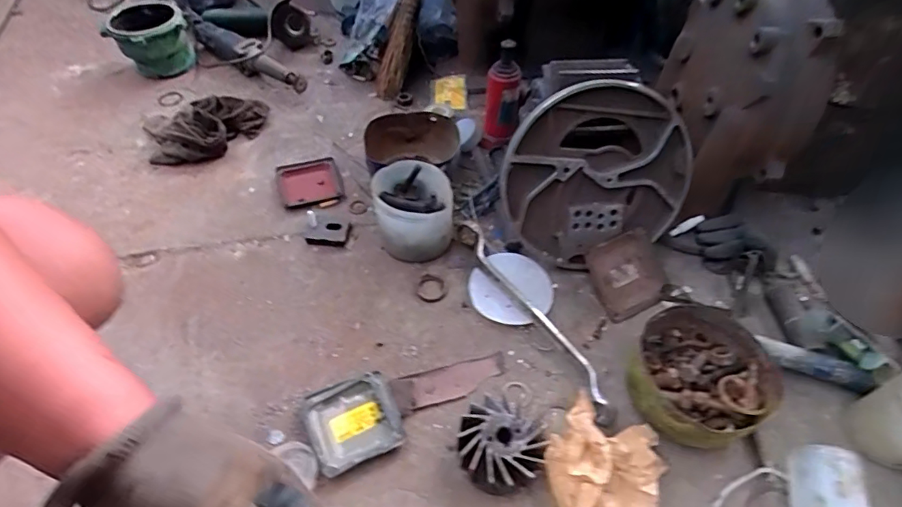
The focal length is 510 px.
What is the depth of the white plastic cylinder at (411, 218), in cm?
83.4
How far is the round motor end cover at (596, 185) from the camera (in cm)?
77.9
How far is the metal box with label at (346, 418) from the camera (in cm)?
68.5
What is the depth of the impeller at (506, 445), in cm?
64.2
